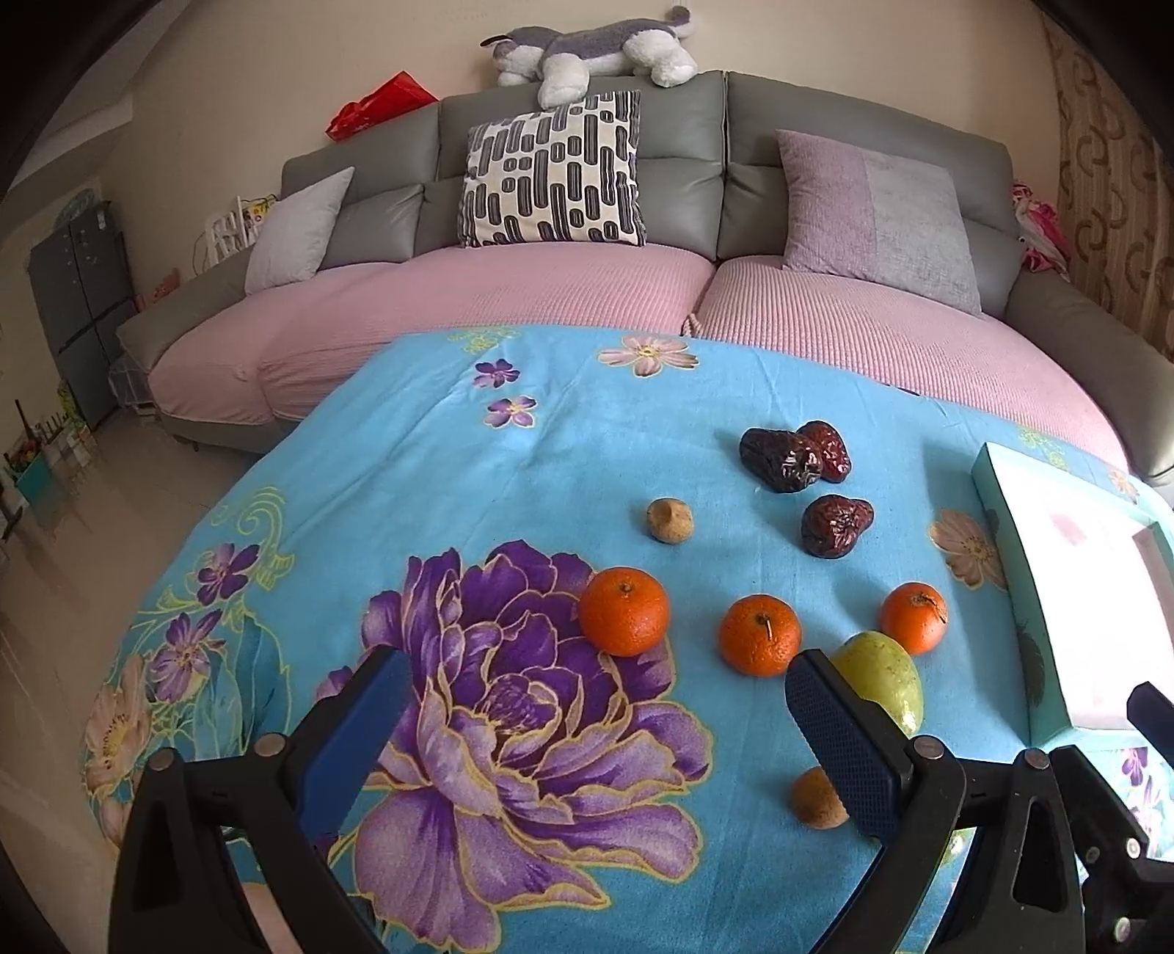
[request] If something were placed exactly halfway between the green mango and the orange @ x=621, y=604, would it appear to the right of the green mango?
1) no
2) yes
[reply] 1
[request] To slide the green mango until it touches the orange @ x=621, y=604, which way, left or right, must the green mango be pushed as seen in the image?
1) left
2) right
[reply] 1
